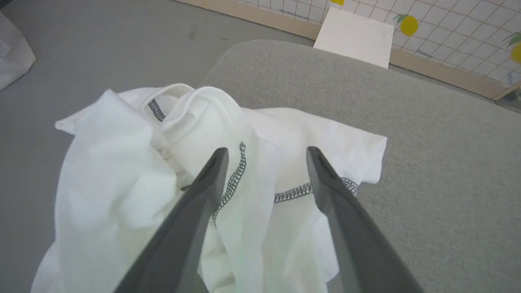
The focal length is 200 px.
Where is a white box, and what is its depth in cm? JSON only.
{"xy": [353, 36], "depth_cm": 65.0}
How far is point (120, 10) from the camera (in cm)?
101.3
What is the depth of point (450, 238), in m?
0.180
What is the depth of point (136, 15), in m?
0.982
